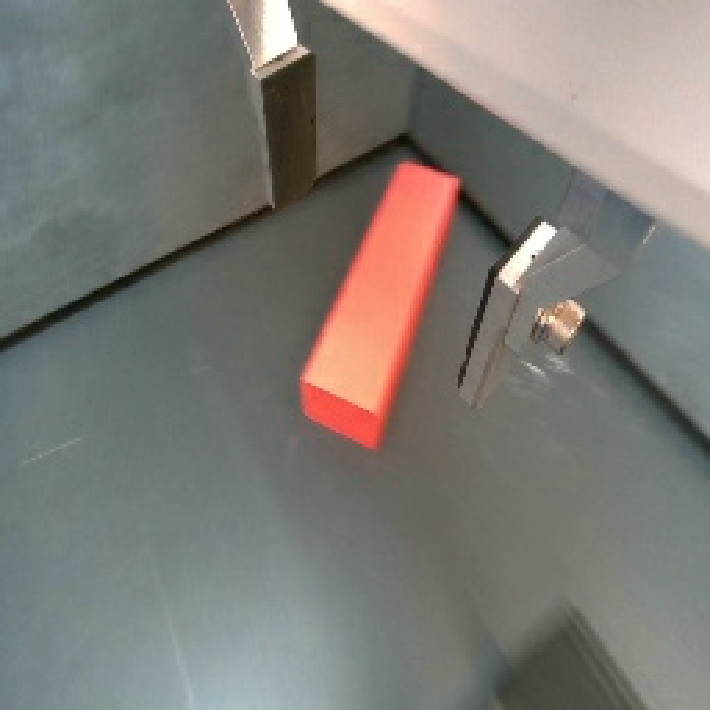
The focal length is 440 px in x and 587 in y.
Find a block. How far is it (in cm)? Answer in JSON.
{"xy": [353, 370], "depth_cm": 21.3}
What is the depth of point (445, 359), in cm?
24.8
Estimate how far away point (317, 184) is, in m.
0.323
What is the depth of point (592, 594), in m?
0.188
